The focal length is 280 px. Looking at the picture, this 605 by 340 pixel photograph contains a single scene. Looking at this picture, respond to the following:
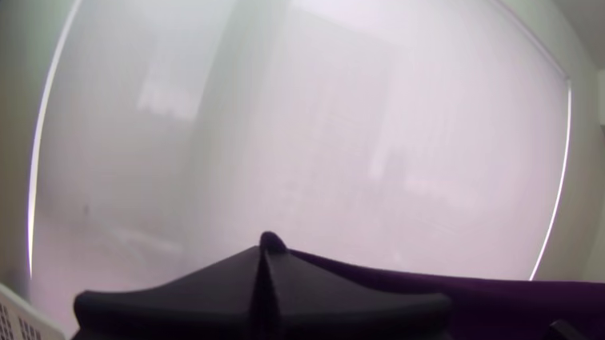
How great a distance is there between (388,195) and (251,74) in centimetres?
43.5

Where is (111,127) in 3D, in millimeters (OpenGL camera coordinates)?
(-457, 110, -548)

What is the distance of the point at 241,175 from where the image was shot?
60.6 centimetres

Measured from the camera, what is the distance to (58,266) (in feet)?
1.772

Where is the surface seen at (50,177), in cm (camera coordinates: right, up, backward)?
(-68.9, -1.2, -52.7)

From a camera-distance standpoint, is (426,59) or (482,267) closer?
(426,59)

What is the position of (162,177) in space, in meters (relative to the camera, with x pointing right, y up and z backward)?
(-0.322, -0.015, -0.578)

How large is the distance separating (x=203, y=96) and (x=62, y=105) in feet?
1.380

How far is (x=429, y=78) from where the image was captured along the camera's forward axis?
0.655m

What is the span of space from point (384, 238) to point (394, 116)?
302mm

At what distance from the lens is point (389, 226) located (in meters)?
0.670

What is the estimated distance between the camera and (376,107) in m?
0.639

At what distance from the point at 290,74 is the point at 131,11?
456 millimetres

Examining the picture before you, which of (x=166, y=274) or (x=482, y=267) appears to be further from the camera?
(x=482, y=267)

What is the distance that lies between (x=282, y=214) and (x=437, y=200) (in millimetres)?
422

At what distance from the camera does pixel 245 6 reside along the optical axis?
1.876 feet

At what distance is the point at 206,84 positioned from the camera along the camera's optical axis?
57.6 centimetres

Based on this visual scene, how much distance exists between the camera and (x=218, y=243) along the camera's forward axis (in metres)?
0.609

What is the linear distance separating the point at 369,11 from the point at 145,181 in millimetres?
701

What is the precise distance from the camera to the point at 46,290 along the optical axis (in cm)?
53.1

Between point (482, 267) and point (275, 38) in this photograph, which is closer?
point (275, 38)
